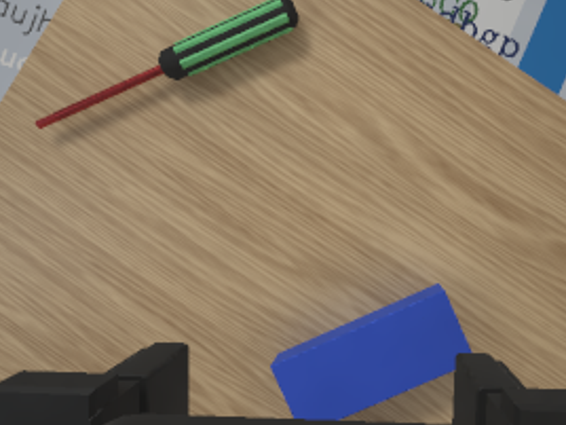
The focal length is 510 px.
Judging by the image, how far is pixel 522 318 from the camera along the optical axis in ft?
0.782

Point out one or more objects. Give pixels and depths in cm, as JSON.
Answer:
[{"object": "block", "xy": [372, 358], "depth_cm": 22.9}, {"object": "screwdriver", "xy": [201, 49], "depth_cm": 25.1}]

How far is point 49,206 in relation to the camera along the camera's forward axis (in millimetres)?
281

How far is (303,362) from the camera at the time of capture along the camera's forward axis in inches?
9.24

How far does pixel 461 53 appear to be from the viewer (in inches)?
9.61

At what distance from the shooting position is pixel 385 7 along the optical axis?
0.251 meters

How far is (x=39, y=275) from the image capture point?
28.2 centimetres

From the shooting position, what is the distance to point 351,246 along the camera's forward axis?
254mm
